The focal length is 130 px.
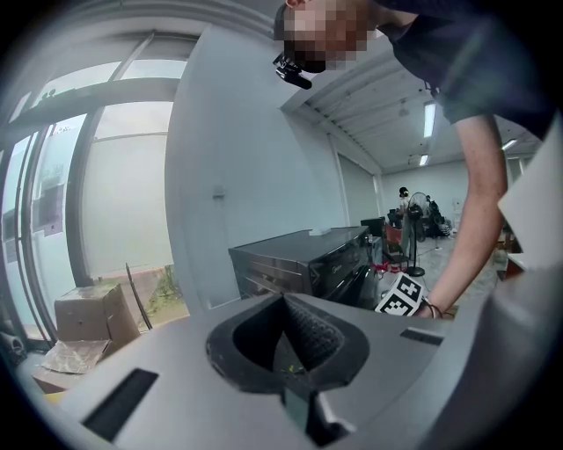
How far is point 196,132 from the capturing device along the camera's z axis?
840 mm

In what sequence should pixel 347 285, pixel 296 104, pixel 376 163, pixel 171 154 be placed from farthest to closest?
pixel 376 163 > pixel 296 104 > pixel 171 154 > pixel 347 285

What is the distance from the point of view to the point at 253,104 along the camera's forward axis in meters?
1.19

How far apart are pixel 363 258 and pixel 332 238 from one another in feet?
0.57

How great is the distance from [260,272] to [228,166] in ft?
3.12

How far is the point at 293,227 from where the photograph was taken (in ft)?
4.68

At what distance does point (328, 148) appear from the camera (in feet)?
7.06

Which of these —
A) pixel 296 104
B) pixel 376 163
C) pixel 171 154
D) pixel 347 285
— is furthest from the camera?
pixel 376 163

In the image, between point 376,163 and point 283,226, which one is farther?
point 376,163

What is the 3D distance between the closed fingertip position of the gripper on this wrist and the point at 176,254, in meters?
0.95

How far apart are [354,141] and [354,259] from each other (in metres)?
3.65

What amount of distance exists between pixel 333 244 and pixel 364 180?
4555 mm

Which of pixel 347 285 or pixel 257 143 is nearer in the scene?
pixel 347 285

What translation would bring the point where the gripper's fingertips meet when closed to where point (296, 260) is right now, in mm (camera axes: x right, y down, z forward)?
(34, 33, 211)

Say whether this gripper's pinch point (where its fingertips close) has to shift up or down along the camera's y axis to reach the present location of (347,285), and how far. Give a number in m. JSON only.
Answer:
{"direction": "down", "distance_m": 0.143}

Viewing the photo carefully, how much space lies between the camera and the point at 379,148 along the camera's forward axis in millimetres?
3024

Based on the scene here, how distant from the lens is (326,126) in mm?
2003

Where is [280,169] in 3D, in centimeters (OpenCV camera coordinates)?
(0.1, -61.8, 137.2)

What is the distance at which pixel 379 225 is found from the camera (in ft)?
7.36

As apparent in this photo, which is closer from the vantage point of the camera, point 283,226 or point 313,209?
point 283,226

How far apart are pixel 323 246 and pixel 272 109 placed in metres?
1.83

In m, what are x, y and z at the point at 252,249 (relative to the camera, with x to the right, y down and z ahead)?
(-0.124, 0.104, 0.573)

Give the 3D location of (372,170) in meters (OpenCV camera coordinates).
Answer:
(3.533, -2.139, 4.237)

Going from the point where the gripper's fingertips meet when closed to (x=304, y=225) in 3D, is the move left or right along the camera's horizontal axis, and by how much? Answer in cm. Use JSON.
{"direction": "right", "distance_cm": 28.4}

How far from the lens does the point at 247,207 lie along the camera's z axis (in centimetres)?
110.7

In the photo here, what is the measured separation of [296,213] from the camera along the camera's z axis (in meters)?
1.47

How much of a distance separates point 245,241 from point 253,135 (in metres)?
1.05
